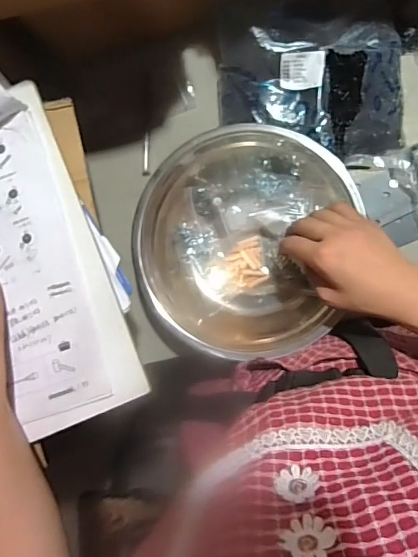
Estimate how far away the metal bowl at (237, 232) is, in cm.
50.5
